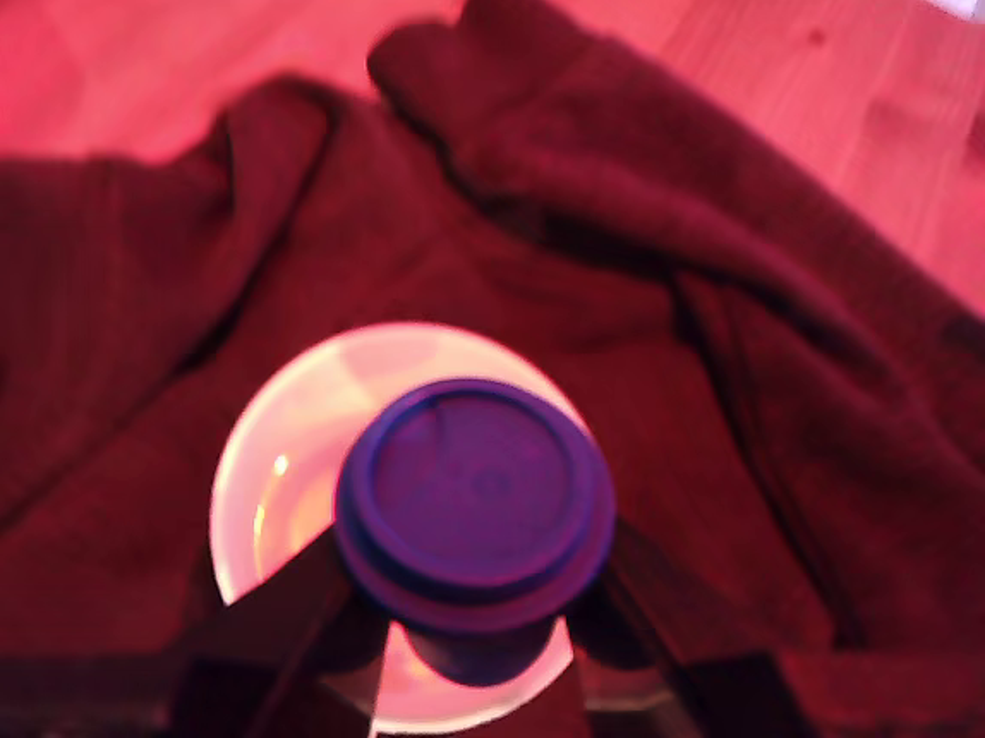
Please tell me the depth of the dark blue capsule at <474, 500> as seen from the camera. The depth is 3.5 in.
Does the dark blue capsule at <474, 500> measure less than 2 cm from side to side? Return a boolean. false
